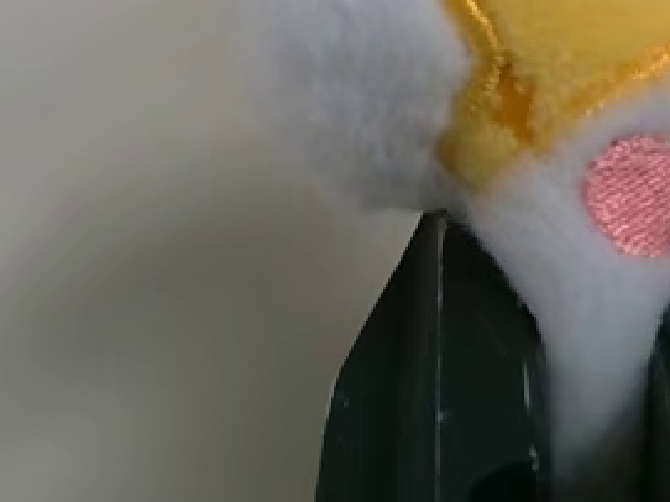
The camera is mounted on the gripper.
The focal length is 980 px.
Depth to point 651,196, please. I need it in inches. A rough figure will do.
3
What's the distance from my viewpoint to point 441,258 in inches? A rough figure will do.
3
what is distance of point 644,305 to the camera
I need it in inches. A rough figure will do.
3
dist point 379,159 to point 614,372 in inches? A rough figure will do.
1
From the viewpoint of this shot, is point 503,414 under 6in away? Write 1 for yes and 0 for no.
1
Would you say point 379,159 sits under 6in away from the camera? Write 1 for yes and 0 for no.
1
What depth does the camera see point 614,372 at in inches? A rough figure will do.
3
